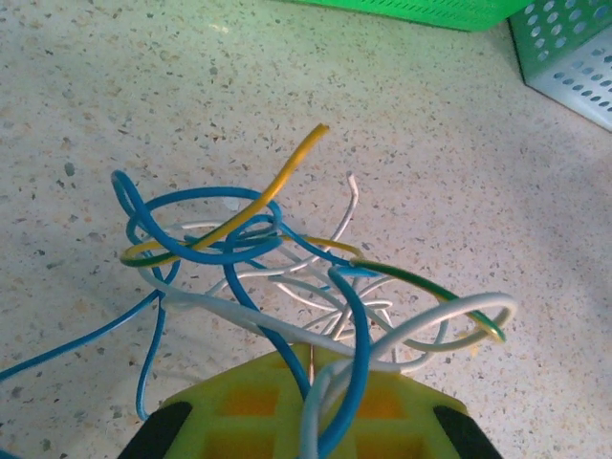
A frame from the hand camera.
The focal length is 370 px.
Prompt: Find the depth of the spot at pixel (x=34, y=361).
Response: It's about 11.6 centimetres away.

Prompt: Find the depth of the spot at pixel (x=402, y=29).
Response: It's about 27.9 centimetres away.

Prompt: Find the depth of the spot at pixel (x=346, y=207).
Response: It's about 19.7 centimetres away.

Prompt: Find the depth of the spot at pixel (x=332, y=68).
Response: It's about 22.8 centimetres away.

